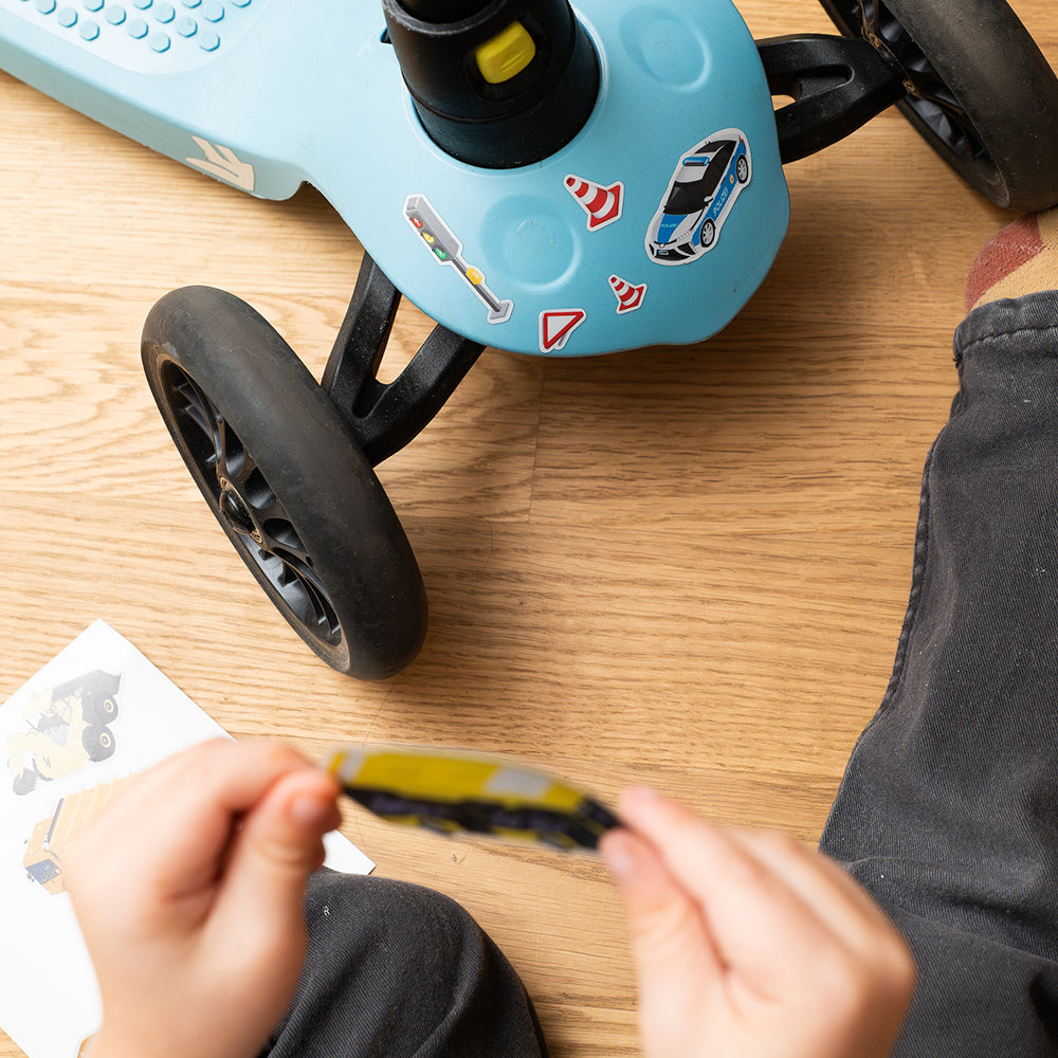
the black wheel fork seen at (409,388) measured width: 6cm
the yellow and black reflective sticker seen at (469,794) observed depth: 32cm
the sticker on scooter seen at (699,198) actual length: 5cm
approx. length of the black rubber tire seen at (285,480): 13cm
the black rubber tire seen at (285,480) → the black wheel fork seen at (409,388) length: 7cm
